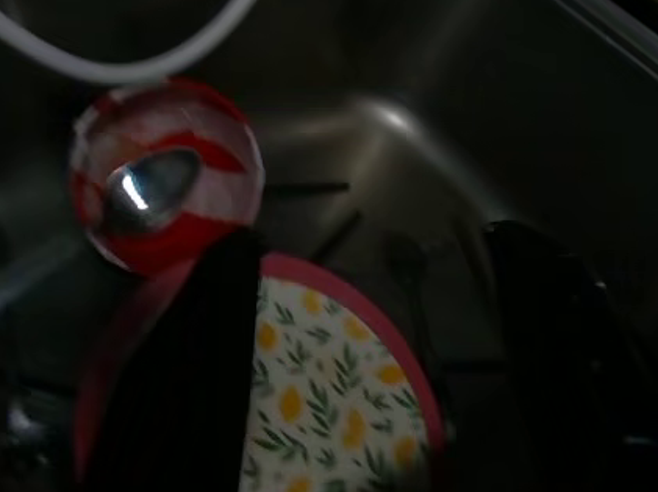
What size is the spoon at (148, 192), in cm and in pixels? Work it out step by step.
Physical size ≈ 4.9 cm
Endpoints: (105, 192), (189, 192)
Apparent size = 189 − 105 = 84 px
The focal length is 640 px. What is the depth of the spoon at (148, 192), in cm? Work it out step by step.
Depth = focal length × physical size ÷ apparent size = 640 × 4.9 ÷ 84 = 37.3 cm
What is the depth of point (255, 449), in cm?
31.9
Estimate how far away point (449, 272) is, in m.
0.495
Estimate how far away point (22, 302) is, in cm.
35.1
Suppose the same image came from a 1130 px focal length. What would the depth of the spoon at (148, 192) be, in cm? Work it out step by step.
Depth = focal length × physical size ÷ apparent size = 1130 × 4.9 ÷ 84 = 65.9 cm
